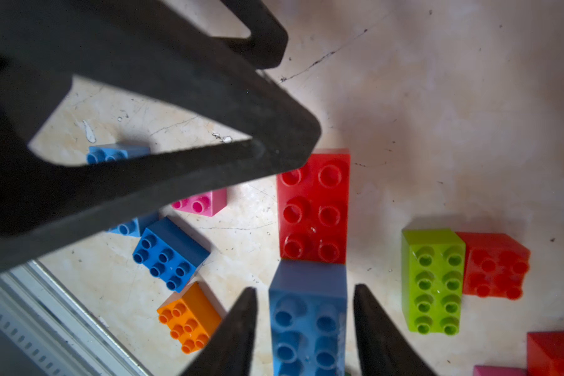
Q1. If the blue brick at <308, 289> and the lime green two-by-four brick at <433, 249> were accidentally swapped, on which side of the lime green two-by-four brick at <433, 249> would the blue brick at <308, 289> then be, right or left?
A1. right

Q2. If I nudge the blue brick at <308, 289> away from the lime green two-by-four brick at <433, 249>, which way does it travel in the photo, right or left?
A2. left

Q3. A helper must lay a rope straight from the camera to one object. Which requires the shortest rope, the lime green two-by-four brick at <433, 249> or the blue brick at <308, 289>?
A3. the blue brick

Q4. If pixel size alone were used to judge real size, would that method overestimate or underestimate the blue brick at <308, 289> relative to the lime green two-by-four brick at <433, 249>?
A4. overestimate

